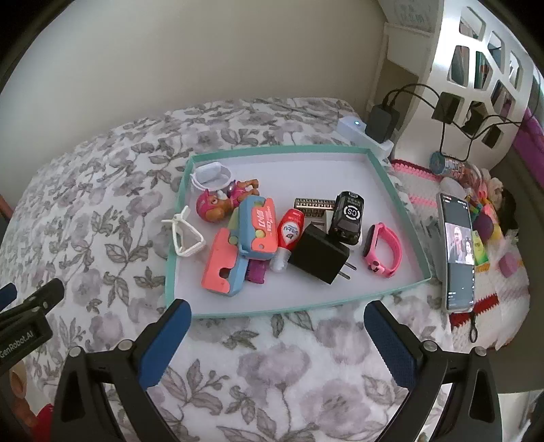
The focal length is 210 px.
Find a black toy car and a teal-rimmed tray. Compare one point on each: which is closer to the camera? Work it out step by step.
Black toy car: pixel (349, 217), depth ≈ 19.4 cm
Teal-rimmed tray: pixel (181, 199), depth ≈ 25.0 cm
Comparison: 19.4 < 25.0
Closer to the camera: black toy car
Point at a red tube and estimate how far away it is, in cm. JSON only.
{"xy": [289, 233], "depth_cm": 22.5}
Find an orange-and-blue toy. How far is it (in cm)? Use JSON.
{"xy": [252, 231], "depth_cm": 20.4}
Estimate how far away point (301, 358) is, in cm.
18.1
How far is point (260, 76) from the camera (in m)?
0.426
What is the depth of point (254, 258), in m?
0.207
